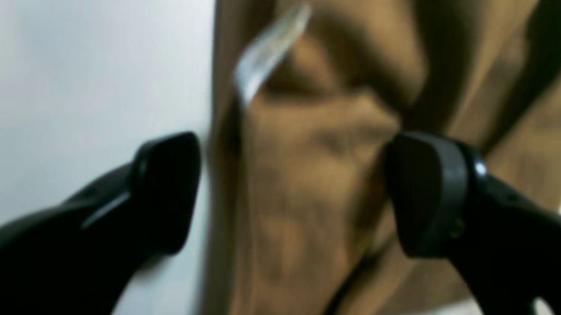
Prompt: Where along the depth axis is the spot at (35, 167), counting from the camera?
Response: 9.4 centimetres.

Prompt: Where along the depth axis is the spot at (205, 216), counting from the camera?
Response: 9.7 centimetres.

Prompt: Where along the depth axis is the spot at (187, 92), counting from the camera?
Response: 10.7 centimetres.

Prompt: Where along the depth axis is the spot at (119, 65), counting from the camera?
Response: 10.0 centimetres.

Prompt: Where along the depth axis is the spot at (212, 111), counting from the camera?
Response: 9.6 centimetres.

Prompt: Where along the depth axis is the spot at (231, 141), counting from the camera?
Response: 9.4 centimetres.

Prompt: Need depth of the spot at (1, 180) from the camera.
Response: 9.2 centimetres.

Prompt: How long would a straight line from the spot at (231, 141) to the spot at (212, 111) be?
Response: 1.2 centimetres.

